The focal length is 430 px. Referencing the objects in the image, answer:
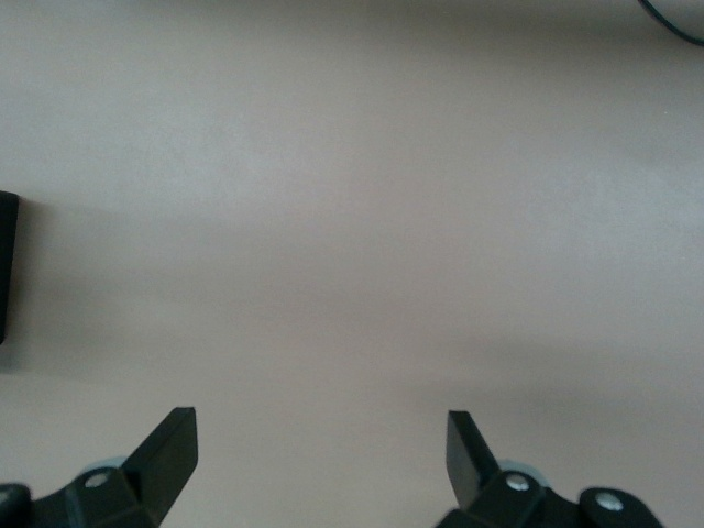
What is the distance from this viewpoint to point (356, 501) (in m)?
0.60

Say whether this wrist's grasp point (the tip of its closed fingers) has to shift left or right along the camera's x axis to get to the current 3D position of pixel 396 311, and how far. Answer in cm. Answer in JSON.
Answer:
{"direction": "right", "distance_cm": 6.8}

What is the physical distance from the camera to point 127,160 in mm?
578

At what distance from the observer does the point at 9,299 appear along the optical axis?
1.955 feet

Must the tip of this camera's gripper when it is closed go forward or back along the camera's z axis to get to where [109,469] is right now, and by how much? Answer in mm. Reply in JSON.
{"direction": "back", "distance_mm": 50}

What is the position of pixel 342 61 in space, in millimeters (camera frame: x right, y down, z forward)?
(-16, -269, 557)

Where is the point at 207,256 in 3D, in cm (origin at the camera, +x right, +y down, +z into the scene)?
(-20.3, -1.2, 58.4)

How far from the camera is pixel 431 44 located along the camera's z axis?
55.2cm

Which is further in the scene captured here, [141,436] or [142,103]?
[141,436]

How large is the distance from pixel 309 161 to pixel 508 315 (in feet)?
1.11

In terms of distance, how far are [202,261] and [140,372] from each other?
0.607 ft

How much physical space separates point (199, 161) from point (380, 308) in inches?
12.43

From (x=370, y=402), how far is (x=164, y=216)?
0.38m

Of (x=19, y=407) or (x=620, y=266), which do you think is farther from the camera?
(x=19, y=407)

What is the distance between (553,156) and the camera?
1.829ft

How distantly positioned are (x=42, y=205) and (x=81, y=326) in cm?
17.7

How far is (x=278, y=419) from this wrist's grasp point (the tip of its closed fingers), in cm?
47.2

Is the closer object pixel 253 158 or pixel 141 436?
pixel 253 158

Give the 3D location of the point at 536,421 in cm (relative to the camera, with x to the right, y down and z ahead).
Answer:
(25.1, 21.6, 58.6)

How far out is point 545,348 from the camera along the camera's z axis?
57.7 cm

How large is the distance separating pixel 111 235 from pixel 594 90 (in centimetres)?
67.7

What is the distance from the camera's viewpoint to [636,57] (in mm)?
543

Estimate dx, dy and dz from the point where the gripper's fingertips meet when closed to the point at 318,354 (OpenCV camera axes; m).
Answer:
(-0.039, 0.063, 0.426)

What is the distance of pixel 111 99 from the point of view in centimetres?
57.2

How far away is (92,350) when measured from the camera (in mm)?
600
